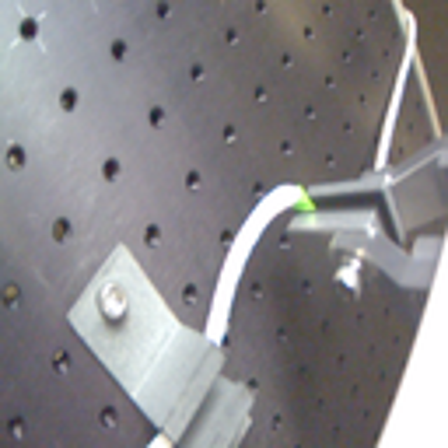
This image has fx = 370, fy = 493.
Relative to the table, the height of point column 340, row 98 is 0.0 centimetres.
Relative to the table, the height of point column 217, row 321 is 2.3 centimetres.
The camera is 12.8 centimetres above the table.
